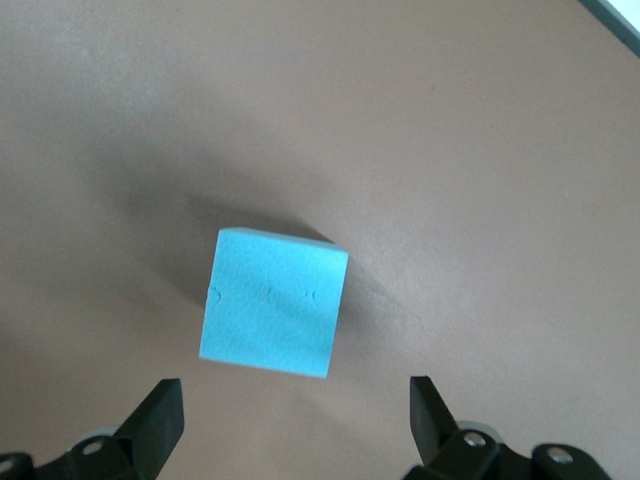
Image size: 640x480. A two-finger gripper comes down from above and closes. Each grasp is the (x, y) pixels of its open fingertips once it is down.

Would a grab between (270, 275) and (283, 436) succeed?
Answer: No

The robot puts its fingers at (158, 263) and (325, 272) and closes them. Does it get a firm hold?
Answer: No

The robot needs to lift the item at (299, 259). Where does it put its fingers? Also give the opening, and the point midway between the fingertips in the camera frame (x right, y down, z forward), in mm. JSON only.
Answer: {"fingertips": [[198, 280], [352, 305]], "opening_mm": 81, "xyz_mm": [-24, 27, 203]}

